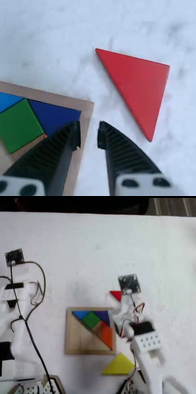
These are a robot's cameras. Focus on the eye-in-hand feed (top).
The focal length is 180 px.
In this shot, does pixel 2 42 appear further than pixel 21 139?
Yes

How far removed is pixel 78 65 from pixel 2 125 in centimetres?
8.9

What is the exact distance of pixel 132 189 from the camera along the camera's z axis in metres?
0.072

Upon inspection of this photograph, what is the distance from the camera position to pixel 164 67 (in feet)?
0.566

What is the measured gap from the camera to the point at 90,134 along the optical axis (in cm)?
17.1

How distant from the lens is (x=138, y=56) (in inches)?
7.20

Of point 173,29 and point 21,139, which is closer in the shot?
point 21,139

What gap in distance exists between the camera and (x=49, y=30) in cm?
18.7

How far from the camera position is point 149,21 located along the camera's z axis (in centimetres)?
18.9

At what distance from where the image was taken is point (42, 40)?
185mm

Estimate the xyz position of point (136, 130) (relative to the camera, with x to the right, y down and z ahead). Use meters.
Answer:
(0.036, 0.030, 0.172)

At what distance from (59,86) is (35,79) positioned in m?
0.024

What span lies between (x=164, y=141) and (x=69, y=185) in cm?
9.2

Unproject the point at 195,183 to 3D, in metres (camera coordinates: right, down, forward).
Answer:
(0.085, 0.075, 0.164)

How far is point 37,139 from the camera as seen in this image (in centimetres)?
16.1

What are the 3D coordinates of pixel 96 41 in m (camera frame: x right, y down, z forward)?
(-0.002, -0.057, 0.185)

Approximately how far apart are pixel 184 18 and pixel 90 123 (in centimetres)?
14.2

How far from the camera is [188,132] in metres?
0.171

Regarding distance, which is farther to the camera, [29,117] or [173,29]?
[173,29]

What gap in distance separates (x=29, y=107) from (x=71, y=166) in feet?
0.209

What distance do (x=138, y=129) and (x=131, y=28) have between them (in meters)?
0.100
